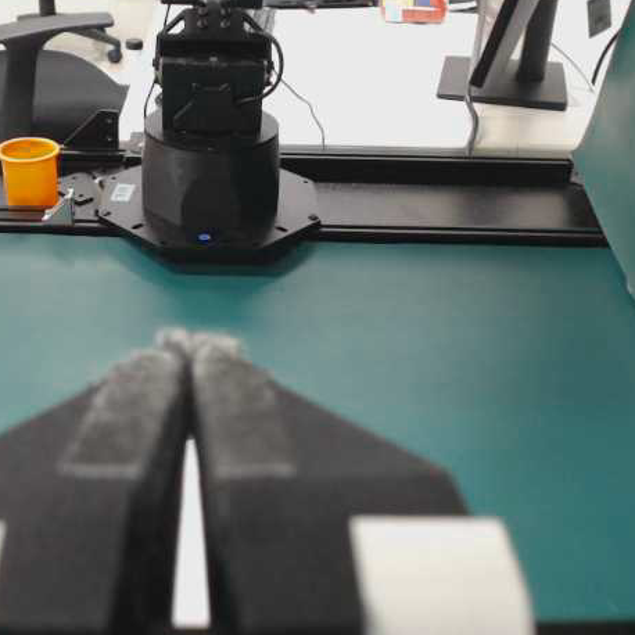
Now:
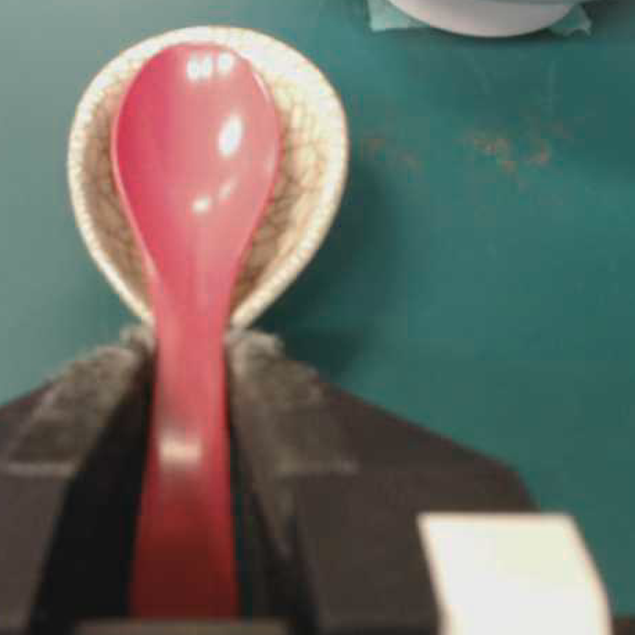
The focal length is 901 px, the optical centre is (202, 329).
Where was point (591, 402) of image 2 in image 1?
out of view
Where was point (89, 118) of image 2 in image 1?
out of view
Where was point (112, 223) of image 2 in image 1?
out of view
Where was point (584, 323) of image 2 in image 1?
out of view
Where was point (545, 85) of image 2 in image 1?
out of view
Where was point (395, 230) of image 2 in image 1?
out of view
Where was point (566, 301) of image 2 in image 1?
out of view
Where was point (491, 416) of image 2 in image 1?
out of view
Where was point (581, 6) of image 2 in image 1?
out of view
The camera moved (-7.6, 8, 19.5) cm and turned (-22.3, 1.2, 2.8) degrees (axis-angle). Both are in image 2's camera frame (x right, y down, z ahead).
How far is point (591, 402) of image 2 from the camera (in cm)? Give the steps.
Same point in image 1: out of view, so can't triangulate
Depth by eye ≈ 19.9 cm
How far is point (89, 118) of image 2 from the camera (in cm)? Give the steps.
Same point in image 1: out of view, so can't triangulate
Depth by eye ≈ 21.0 cm
